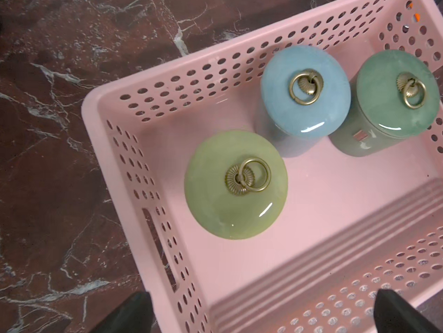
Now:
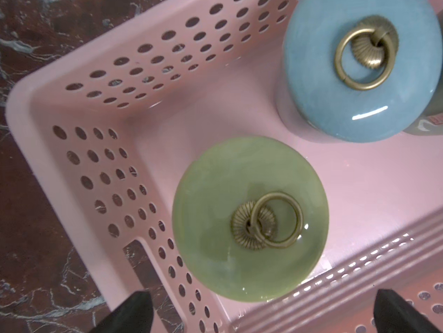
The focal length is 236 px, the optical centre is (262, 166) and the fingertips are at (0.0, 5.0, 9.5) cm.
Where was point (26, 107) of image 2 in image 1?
[96, 103]
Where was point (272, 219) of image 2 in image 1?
[252, 175]
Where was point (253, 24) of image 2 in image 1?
[242, 74]
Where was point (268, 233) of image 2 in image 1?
[249, 183]
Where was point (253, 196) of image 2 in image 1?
[239, 160]
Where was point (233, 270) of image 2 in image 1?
[224, 211]
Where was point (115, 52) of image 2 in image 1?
[157, 78]
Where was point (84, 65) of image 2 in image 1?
[136, 83]
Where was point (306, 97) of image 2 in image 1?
[273, 108]
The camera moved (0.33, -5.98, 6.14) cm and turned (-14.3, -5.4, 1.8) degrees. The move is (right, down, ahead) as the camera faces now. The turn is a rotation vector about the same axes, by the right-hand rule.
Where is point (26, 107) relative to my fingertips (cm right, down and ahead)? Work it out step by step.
Same point in image 1: (96, 103)
Lens distortion: small
Without the rotation = (96, 103) rotated by (14.3, 5.4, -1.8) degrees = (110, 46)
Disparity in x = 110 - 26 = 84 px
Pixels from centre = 110 - 262 = -152 px
Depth = (focal length · move right - pixels from centre · move ahead) / disparity = (236 · 0.33 - (-152) · 6.14) / 84 = (77.88 - (-933.28)) / 84 = 1011.16 / 84 = 12.0 cm
Right of the camera ≈ -12.1 cm
Down from the camera ≈ -2.8 cm
From the fingertips = (right, down, depth) - fingertips = (-12.1, -2.8, 12.0) - (0.0, 5.0, 9.5) = (-12.1, -7.8, 2.5) cm
If I closed now, would that point be between the fingertips? no
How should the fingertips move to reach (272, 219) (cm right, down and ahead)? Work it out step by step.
Same point in image 1: (252, 175)
Lens distortion: small
Without the rotation = (252, 175) rotated by (14.3, 5.4, -1.8) degrees = (274, 115)
Disparity in y = 115 - 219 = -104 px
Pixels from centre = 115 - 166 = -51 px
Depth = (focal length · move down - pixels from centre · move ahead) / disparity = (236 · (-5.98) - (-51) · 6.14) / (-104) = (-1411.28 - (-313.14)) / (-104) = -1098.14 / (-104) = 10.6 cm
Right of the camera ≈ 0.4 cm
Down from the camera ≈ 2.2 cm
From the fingertips = (right, down, depth) - fingertips = (0.4, 2.2, 10.6) - (0.0, 5.0, 9.5) = (0.4, -2.8, 1.1) cm
If I closed now, would that point be between the fingertips? no
